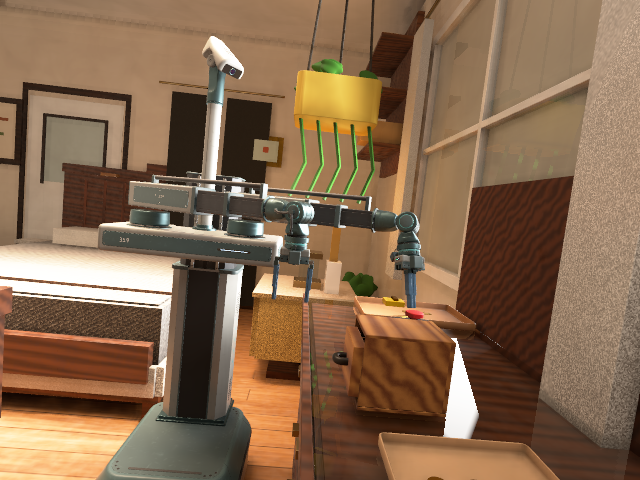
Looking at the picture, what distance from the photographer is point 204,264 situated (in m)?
1.498

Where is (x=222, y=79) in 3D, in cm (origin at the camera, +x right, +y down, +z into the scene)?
(-35.9, -59.1, 137.2)

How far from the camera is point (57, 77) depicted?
12.700 feet

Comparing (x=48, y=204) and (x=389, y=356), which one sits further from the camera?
(x=48, y=204)

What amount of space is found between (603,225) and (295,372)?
7.142ft

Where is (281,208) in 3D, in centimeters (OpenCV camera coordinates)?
(-10.6, -8.7, 102.5)

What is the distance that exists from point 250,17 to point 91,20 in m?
1.749

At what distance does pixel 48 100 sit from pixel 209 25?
186.3cm

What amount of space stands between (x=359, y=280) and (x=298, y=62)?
7.856 ft

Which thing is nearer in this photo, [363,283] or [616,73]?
[616,73]

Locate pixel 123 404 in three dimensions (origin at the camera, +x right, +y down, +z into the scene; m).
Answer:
(-1.092, 0.914, 2.071)

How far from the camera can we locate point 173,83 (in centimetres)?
384.5

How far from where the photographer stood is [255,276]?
4.082 m

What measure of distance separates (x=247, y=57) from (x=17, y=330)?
323.2cm

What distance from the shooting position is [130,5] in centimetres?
350.0

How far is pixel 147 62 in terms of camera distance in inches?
153.31

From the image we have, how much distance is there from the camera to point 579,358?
0.818 m

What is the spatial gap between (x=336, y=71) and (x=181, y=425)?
1.929 meters

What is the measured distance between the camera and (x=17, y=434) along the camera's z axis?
173.8 centimetres

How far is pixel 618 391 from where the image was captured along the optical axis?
731 millimetres

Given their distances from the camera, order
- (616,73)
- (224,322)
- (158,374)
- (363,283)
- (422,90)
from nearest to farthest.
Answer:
(616,73) → (224,322) → (158,374) → (422,90) → (363,283)

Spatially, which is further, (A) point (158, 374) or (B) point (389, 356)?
(A) point (158, 374)

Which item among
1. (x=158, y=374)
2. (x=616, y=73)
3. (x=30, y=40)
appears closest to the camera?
(x=616, y=73)
